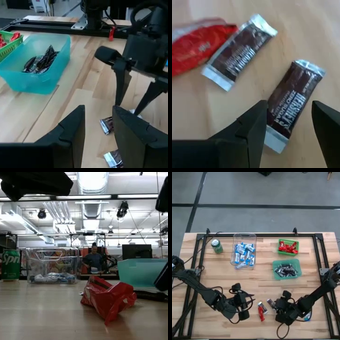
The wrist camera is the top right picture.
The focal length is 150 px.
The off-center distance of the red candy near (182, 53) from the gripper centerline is 3.7in to the left.
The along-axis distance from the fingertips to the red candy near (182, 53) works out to 1.4in.
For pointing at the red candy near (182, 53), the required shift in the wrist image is up.
